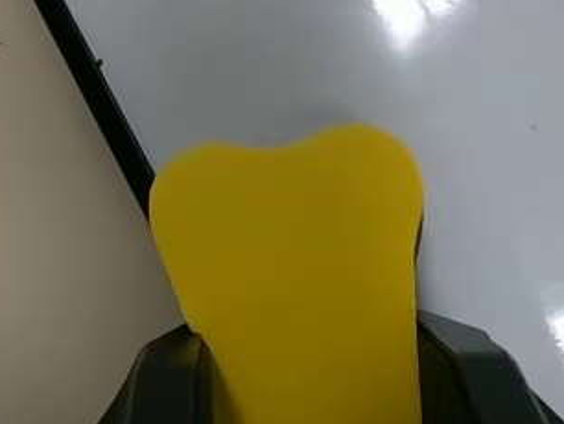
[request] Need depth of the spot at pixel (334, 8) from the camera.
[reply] about 116 mm
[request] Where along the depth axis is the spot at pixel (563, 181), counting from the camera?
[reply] about 112 mm
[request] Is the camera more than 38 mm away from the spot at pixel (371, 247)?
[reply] yep
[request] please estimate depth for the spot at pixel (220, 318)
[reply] about 87 mm
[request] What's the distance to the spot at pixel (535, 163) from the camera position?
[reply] about 113 mm
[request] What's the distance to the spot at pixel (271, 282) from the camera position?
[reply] about 87 mm
